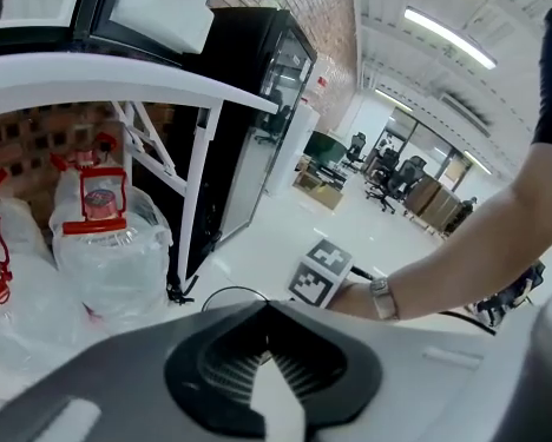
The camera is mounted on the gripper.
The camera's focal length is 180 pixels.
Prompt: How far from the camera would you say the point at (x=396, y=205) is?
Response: 348 cm

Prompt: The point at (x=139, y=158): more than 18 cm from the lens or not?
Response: Yes

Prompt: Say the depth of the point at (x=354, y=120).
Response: 441 cm

